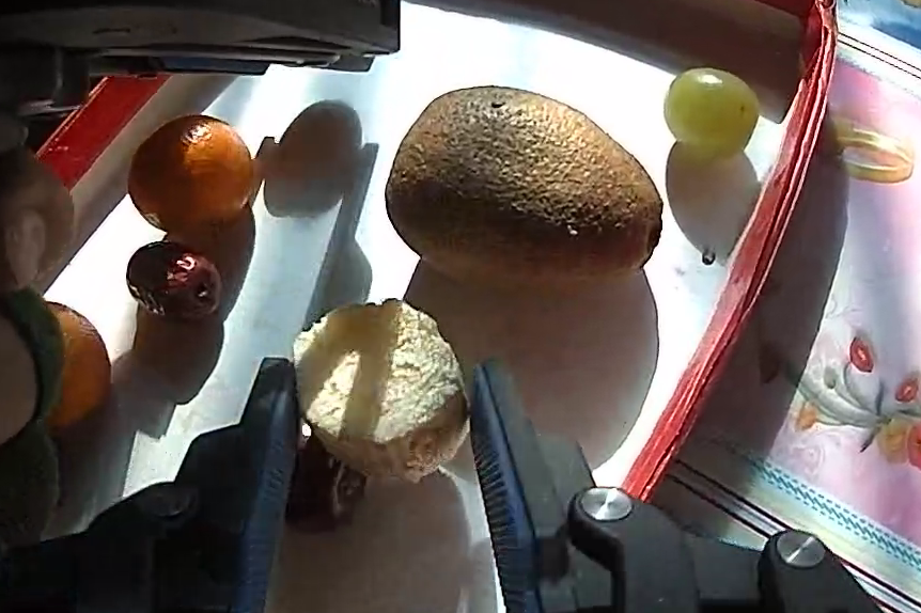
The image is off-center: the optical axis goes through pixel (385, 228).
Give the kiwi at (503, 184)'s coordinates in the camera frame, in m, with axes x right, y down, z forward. (0.025, -0.007, 0.133)
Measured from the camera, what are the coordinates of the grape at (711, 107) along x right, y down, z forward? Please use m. (0.083, -0.027, 0.149)
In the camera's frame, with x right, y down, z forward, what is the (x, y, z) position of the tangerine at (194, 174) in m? (-0.051, -0.011, 0.177)
